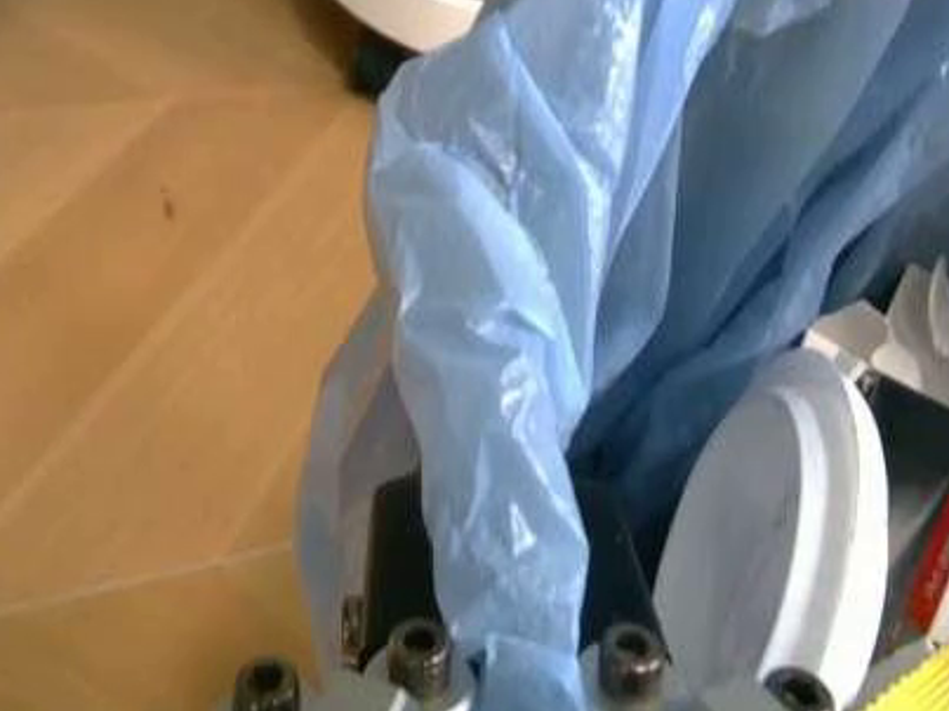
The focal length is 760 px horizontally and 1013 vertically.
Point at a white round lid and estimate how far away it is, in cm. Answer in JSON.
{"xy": [778, 549], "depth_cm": 14.7}
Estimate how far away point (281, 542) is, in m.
0.530
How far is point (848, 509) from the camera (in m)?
0.141
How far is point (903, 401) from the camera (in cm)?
17.6
